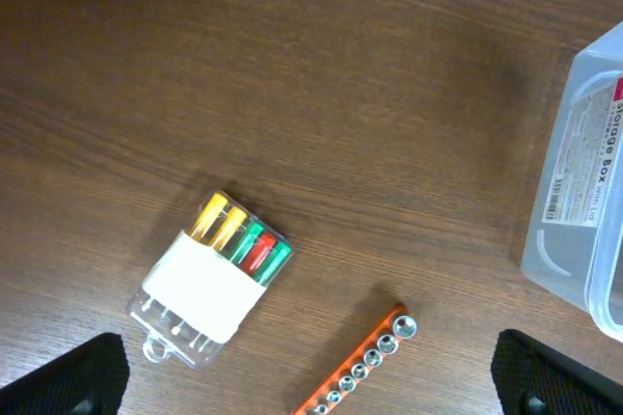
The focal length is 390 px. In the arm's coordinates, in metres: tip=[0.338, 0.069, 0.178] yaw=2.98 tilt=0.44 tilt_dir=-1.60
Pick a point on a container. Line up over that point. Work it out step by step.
Container: at (610, 237)
Spot straight below the gripper: (327, 258)
Error right in the picture ≈ 0.132 m
Error up in the picture ≈ 0.024 m
Picture right, in the arm's axes = (cos(yaw), sin(yaw)) = (cos(2.98), sin(2.98)) = (-0.987, 0.161)
Picture up, in the arm's axes = (-sin(yaw), cos(yaw)) = (-0.161, -0.987)
Move = error right · picture right + error up · picture up = 0.132 · (-0.987, 0.161) + 0.024 · (-0.161, -0.987) = (-0.134, -0.002) m
Goal = tip + move = (0.338, 0.069) + (-0.134, -0.002) = (0.204, 0.067) m
Length of the move = √((-0.134)² + (-0.002)²) = 0.134 m
Lined up to begin with (within 0.02 m)? 0.134 ≥ 0.02, so no
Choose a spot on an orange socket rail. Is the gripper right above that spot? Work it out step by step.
Orange socket rail: at (400, 310)
Spot straight below the gripper: (327, 258)
Error right in the picture ≈ 0.051 m
Error up in the picture ≈ -0.035 m
Picture right, in the arm's axes = (cos(yaw), sin(yaw)) = (cos(2.98), sin(2.98)) = (-0.987, 0.161)
Picture up, in the arm's axes = (-sin(yaw), cos(yaw)) = (-0.161, -0.987)
Move = error right · picture right + error up · picture up = 0.051 · (-0.987, 0.161) + (-0.035) · (-0.161, -0.987) = (-0.045, 0.043) m
Goal = tip + move = (0.338, 0.069) + (-0.045, 0.043) = (0.293, 0.112) m
Length of the move = √((-0.045)² + 0.043²) = 0.062 m
Lined up (within 0.02 m)? 0.062 ≥ 0.02, so no
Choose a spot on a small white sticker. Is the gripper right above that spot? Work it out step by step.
Small white sticker: at (583, 168)
Spot straight below the gripper: (327, 258)
Error right in the picture ≈ 0.143 m
Error up in the picture ≈ 0.060 m
Picture right, in the arm's axes = (cos(yaw), sin(yaw)) = (cos(2.98), sin(2.98)) = (-0.987, 0.161)
Picture up, in the arm's axes = (-sin(yaw), cos(yaw)) = (-0.161, -0.987)
Move = error right · picture right + error up · picture up = 0.143 · (-0.987, 0.161) + 0.060 · (-0.161, -0.987) = (-0.151, -0.036) m
Goal = tip + move = (0.338, 0.069) + (-0.151, -0.036) = (0.187, 0.033) m
Length of the move = √((-0.151)² + (-0.036)²) = 0.155 m
Lined up (within 0.02 m)? 0.155 ≥ 0.02, so no
